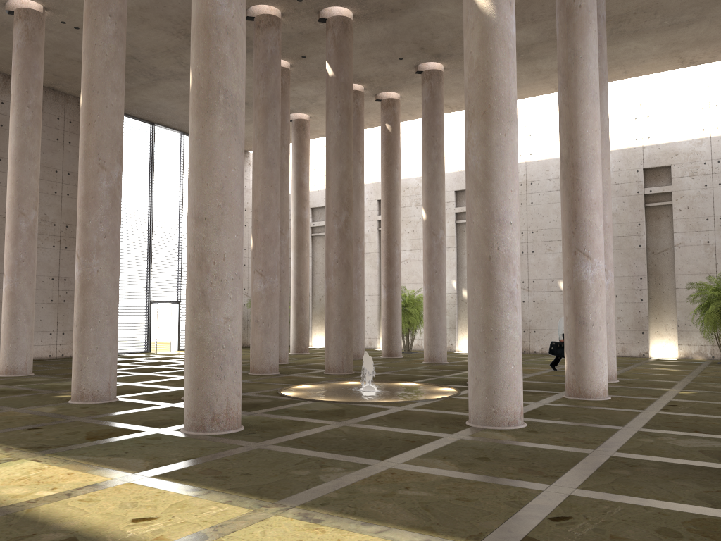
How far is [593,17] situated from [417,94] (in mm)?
12944

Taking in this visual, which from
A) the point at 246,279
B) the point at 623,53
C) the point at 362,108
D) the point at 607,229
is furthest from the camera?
the point at 246,279

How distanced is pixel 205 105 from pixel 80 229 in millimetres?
4590

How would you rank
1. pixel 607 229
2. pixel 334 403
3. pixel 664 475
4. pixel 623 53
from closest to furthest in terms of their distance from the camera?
1. pixel 664 475
2. pixel 334 403
3. pixel 607 229
4. pixel 623 53

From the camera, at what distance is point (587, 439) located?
8.17 metres

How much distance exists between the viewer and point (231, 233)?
8.86 meters

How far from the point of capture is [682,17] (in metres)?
18.7

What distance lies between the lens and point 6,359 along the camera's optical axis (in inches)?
665

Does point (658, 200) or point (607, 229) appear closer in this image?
point (607, 229)

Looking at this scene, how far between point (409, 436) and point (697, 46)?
18.8 metres

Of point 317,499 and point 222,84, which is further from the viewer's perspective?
point 222,84

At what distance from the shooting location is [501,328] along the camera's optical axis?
9039 millimetres

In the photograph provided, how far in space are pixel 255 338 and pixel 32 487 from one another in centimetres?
1146

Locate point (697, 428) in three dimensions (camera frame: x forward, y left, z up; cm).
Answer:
(893, -482, -226)

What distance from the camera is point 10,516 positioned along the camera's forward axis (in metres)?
5.03

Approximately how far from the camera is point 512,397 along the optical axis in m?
9.00

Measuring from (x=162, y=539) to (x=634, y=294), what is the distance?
2325cm

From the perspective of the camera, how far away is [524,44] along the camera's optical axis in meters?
20.5

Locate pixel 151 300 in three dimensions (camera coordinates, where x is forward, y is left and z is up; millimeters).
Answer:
(28393, 9493, -1361)

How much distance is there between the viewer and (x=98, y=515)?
5.07 meters

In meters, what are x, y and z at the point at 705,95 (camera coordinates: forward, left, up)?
(23.42, -12.96, 6.56)

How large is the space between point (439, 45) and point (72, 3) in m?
11.2

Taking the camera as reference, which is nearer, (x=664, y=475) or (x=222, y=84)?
(x=664, y=475)
